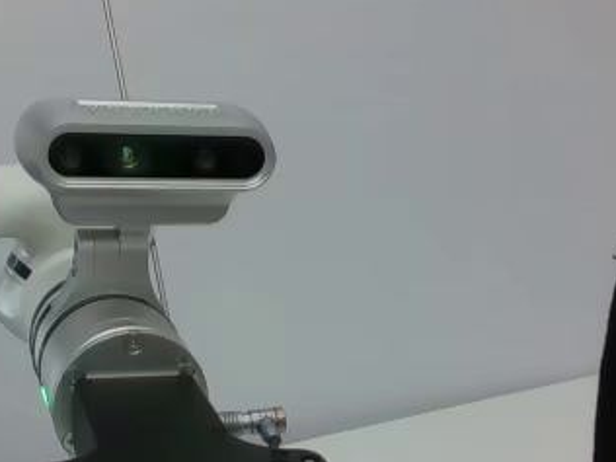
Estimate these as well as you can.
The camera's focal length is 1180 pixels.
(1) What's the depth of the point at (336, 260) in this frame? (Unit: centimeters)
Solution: 91.0 centimeters
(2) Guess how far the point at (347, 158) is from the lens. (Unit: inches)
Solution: 35.6 inches
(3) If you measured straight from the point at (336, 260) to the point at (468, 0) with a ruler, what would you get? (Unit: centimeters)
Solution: 21.9 centimeters
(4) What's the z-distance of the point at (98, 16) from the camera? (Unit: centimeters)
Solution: 86.0 centimeters
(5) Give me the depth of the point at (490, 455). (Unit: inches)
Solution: 31.0 inches
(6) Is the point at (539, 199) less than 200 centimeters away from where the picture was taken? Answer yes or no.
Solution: yes
